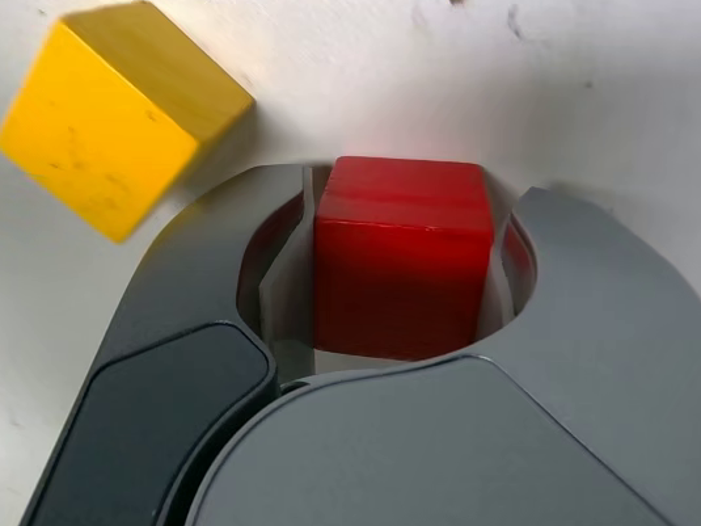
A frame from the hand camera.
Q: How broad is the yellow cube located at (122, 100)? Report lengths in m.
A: 0.052 m
